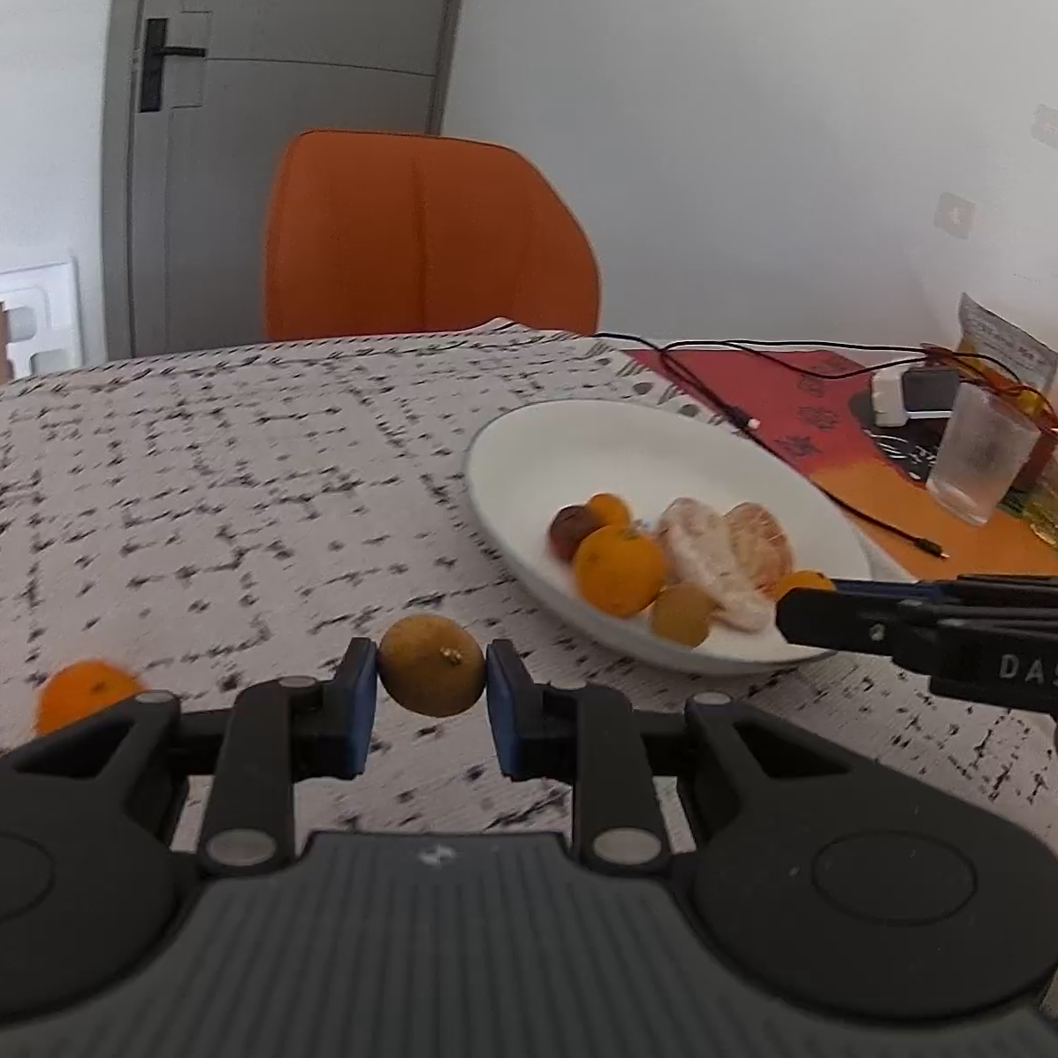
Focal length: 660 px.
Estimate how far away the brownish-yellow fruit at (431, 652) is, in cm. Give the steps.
Real size ≈ 2.1 cm
Opposite edges: (431, 614), (431, 717)
Apparent size = 717 - 614 = 103 px
Distance = focal length × real size / apparent size = 660 × 2.1 / 103 = 13.5 cm
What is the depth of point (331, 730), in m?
0.094
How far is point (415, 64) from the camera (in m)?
1.439
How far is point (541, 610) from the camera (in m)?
0.270
